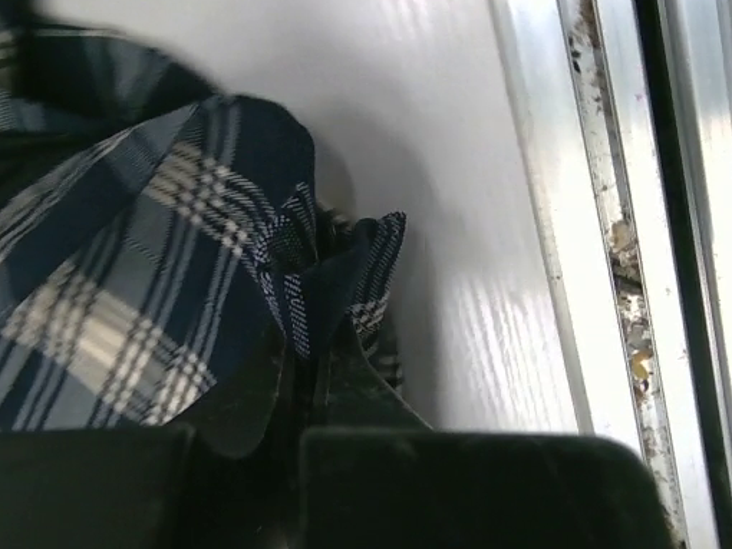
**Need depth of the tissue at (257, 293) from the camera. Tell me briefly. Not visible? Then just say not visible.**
not visible

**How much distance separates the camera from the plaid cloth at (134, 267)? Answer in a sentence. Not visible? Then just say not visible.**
Judging by eye, the plaid cloth at (134, 267) is 6.6 inches from the camera.

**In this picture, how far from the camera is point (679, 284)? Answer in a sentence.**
The estimated depth of point (679, 284) from the camera is 6.8 inches.

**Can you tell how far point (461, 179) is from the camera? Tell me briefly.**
The camera's distance to point (461, 179) comes out to 6.9 inches.

